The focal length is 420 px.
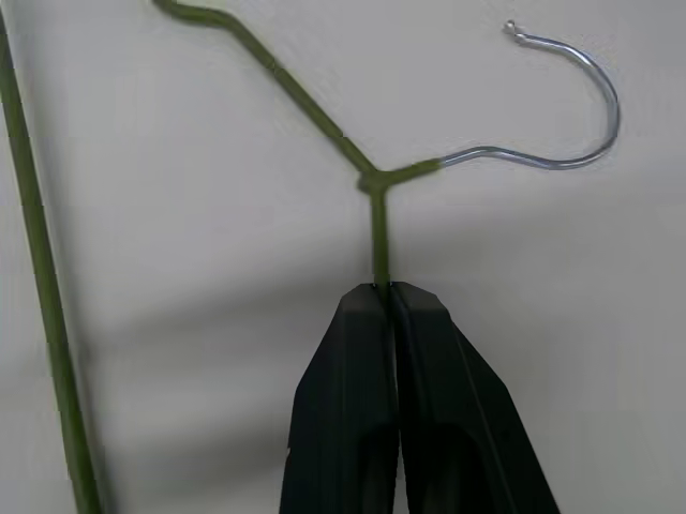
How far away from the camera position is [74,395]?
9.5 centimetres

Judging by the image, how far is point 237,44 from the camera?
0.365ft

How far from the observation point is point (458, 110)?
107 mm

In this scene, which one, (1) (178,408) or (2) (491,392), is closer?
(2) (491,392)

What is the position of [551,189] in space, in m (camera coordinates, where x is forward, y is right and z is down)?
(0.109, 0.055, -0.017)

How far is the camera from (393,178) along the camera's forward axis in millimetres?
104

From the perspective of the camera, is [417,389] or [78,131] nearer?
[417,389]

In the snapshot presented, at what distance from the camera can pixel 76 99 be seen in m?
0.104

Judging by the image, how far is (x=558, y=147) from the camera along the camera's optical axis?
0.109 meters

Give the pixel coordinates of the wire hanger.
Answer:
[323,118]

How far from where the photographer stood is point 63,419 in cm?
9.4

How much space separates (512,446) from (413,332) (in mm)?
22

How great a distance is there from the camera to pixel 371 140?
10.4 centimetres

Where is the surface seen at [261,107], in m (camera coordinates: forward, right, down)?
(0.106, -0.019, -0.037)

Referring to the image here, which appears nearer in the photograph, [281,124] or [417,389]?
[417,389]

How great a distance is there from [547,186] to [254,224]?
0.075 metres

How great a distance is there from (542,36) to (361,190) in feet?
0.230
